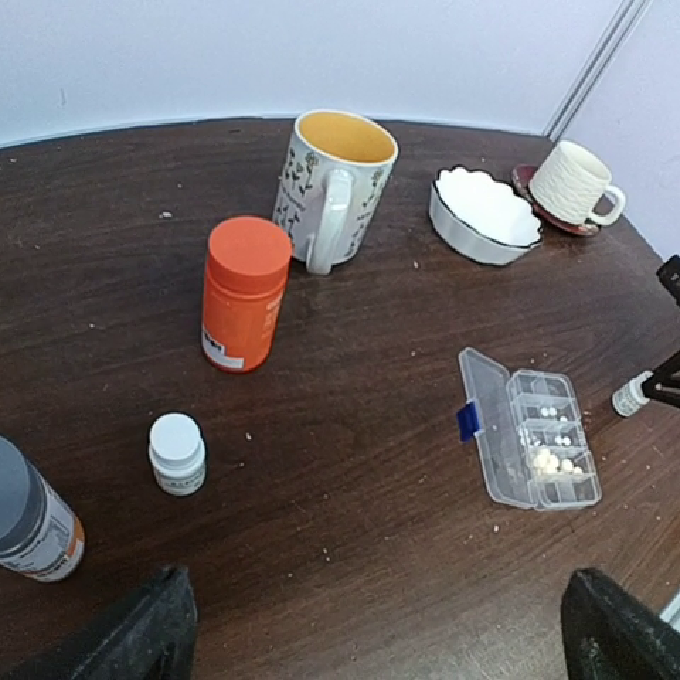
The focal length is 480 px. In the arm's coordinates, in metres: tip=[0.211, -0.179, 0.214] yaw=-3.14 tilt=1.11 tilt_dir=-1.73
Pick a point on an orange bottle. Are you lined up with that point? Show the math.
Orange bottle: at (247, 262)
Where the gripper would land if lowered straight down: (274, 639)
Offset right in the picture ≈ -0.052 m
Offset up in the picture ≈ 0.189 m
Picture right, in the arm's axes = (cos(yaw), sin(yaw)) = (cos(-3.14), sin(-3.14)) = (-1.000, -0.002)
Picture up, in the arm's axes = (-sin(yaw), cos(yaw)) = (0.002, -1.000)
Move = offset right × picture right + offset up × picture up = -0.052 × (-1.000, -0.002) + 0.189 × (0.002, -1.000) = (0.052, -0.189) m
Goal = tip + move = (0.211, -0.179) + (0.052, -0.189) = (0.263, -0.368) m
Length of the move = √(0.052² + (-0.189)²) = 0.196 m
Lined up (within 0.02 m)? 0.196 ≥ 0.02, so no
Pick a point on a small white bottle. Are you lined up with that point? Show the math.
Small white bottle: at (174, 438)
Where the gripper would land if lowered straight down: (274, 639)
Offset right in the picture ≈ -0.072 m
Offset up in the picture ≈ 0.096 m
Picture right, in the arm's axes = (cos(yaw), sin(yaw)) = (cos(-3.14), sin(-3.14)) = (-1.000, -0.002)
Picture up, in the arm's axes = (-sin(yaw), cos(yaw)) = (0.002, -1.000)
Move = offset right × picture right + offset up × picture up = -0.072 × (-1.000, -0.002) + 0.096 × (0.002, -1.000) = (0.072, -0.096) m
Goal = tip + move = (0.211, -0.179) + (0.072, -0.096) = (0.283, -0.275) m
Length of the move = √(0.072² + (-0.096)²) = 0.120 m
Lined up (within 0.02 m)? 0.120 ≥ 0.02, so no
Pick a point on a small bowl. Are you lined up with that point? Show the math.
Small bowl: at (478, 247)
Where the gripper would land if lowered straight down: (274, 639)
Offset right in the picture ≈ 0.164 m
Offset up in the picture ≈ 0.376 m
Picture right, in the arm's axes = (cos(yaw), sin(yaw)) = (cos(-3.14), sin(-3.14)) = (-1.000, -0.002)
Picture up, in the arm's axes = (-sin(yaw), cos(yaw)) = (0.002, -1.000)
Move = offset right × picture right + offset up × picture up = 0.164 × (-1.000, -0.002) + 0.376 × (0.002, -1.000) = (-0.163, -0.376) m
Goal = tip + move = (0.211, -0.179) + (-0.163, -0.376) = (0.048, -0.555) m
Length of the move = √((-0.163)² + (-0.376)²) = 0.410 m
Lined up (within 0.02 m)? 0.410 ≥ 0.02, so no
